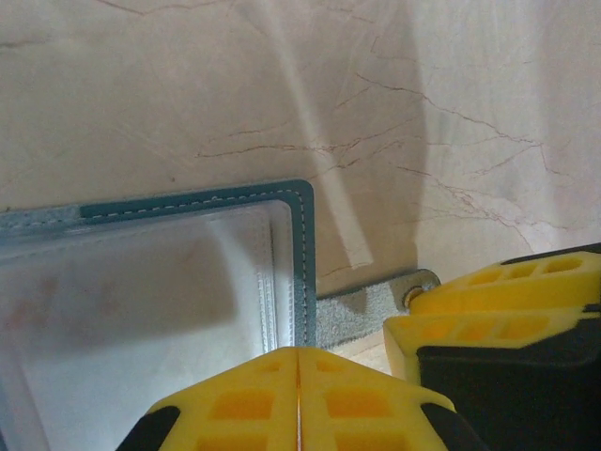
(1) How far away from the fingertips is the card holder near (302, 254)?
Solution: Distance is 3.0 centimeters.
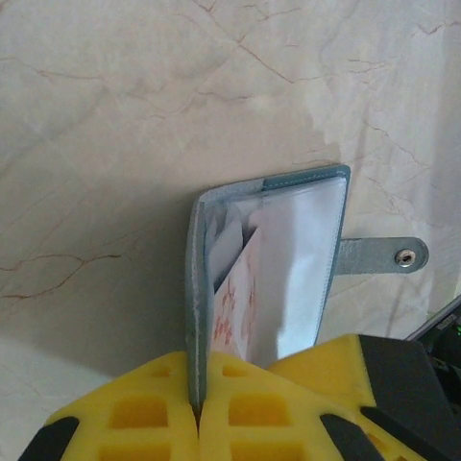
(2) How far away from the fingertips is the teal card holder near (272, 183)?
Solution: Distance is 8.2 centimeters.
